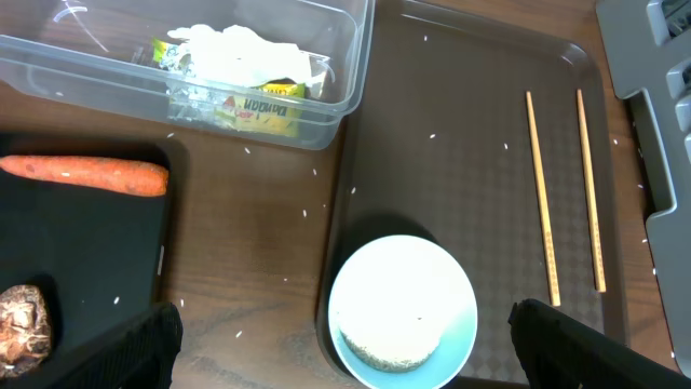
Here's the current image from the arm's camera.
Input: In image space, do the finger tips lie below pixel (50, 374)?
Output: no
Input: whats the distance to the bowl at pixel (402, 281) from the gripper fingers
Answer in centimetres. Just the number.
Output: 22.1
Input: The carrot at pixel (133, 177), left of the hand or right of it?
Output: left
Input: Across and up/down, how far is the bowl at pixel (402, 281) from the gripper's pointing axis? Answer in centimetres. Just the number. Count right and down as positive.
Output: 4.8, 13.1
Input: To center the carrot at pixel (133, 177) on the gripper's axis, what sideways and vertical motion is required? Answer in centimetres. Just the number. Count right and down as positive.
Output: -17.3, 3.9
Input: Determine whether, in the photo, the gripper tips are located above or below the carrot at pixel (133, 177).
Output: below
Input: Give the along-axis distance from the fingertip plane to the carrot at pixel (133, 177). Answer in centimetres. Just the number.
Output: 18.7
